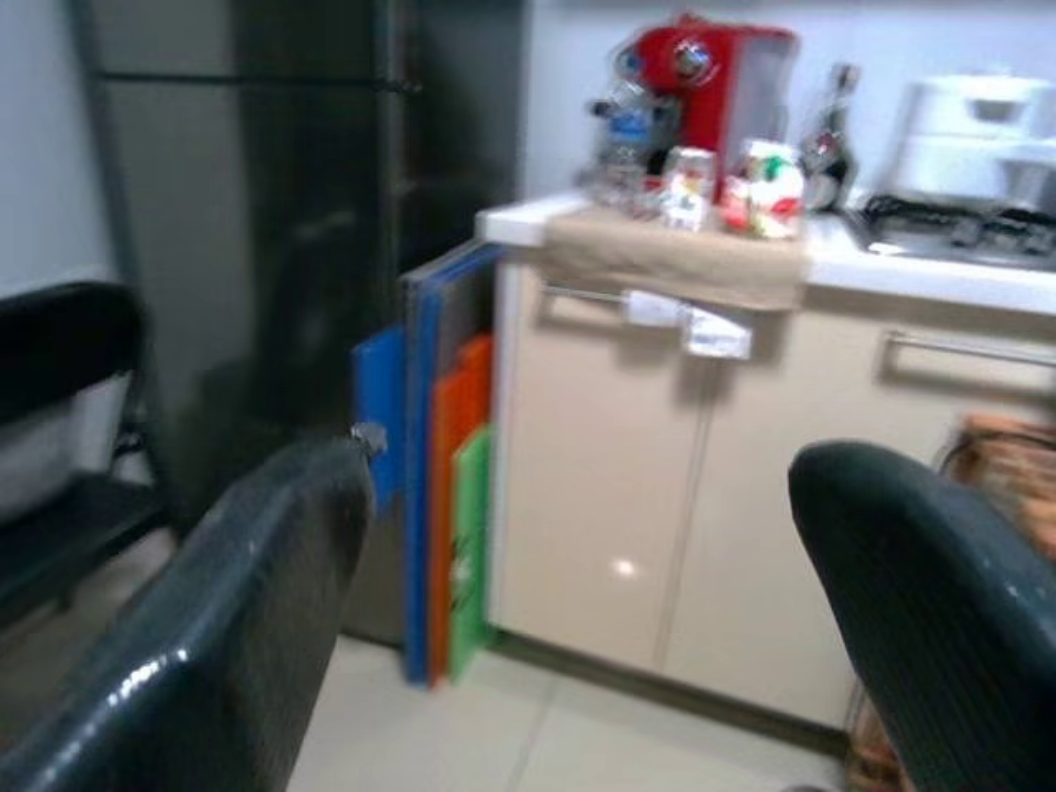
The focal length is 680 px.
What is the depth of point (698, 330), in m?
0.826
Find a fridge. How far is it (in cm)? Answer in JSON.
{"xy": [342, 91], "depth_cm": 86.2}
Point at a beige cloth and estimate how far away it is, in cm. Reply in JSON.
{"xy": [606, 251], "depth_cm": 84.7}
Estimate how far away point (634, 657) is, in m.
1.053
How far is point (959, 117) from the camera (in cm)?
92.7
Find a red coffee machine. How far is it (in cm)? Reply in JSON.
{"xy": [723, 73], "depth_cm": 101.9}
